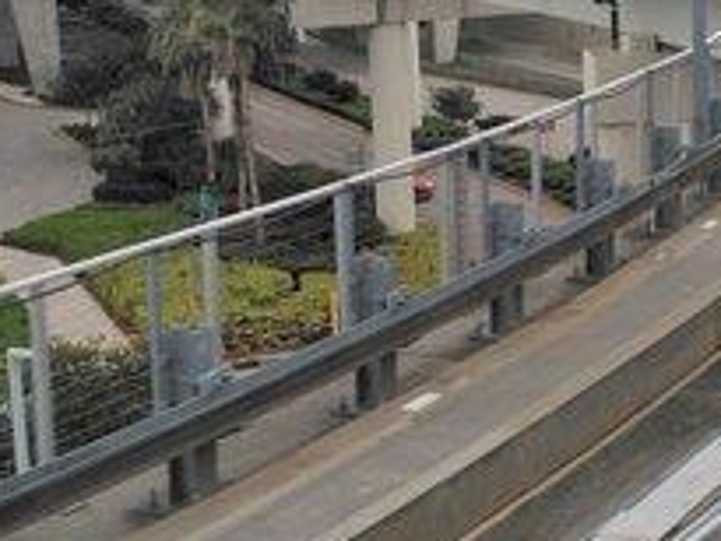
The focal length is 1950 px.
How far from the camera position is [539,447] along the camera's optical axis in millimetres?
7519

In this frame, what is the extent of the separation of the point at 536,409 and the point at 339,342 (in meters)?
0.83

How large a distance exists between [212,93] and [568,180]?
119 feet

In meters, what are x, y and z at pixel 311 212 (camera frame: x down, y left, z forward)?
(-0.23, 0.19, 7.70)

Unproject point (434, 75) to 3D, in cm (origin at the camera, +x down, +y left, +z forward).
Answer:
(-701, -265, 6974)

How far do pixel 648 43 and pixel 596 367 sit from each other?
30.0 m

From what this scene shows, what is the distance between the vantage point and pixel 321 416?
7848 millimetres

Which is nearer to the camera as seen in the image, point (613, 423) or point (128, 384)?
point (128, 384)

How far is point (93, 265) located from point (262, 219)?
3.67 feet

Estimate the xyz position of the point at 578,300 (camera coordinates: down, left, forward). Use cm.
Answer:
(15, -108, 965)

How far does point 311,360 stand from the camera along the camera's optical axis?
300 inches

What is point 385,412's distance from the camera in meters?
7.86

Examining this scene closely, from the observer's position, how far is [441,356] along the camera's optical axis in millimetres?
8635

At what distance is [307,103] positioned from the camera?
6014 centimetres

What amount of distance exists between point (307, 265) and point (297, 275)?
67 mm

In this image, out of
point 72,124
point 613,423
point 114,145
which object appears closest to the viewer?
point 613,423

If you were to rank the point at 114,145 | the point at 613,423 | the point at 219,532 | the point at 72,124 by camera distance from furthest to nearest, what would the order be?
the point at 72,124
the point at 114,145
the point at 613,423
the point at 219,532

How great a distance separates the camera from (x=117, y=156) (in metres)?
45.7

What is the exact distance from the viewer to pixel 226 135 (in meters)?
49.4

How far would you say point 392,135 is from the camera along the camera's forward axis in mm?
48252

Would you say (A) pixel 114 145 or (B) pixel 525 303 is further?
(A) pixel 114 145

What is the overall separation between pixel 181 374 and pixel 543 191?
3.45 m

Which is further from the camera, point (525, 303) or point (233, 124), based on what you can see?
point (233, 124)
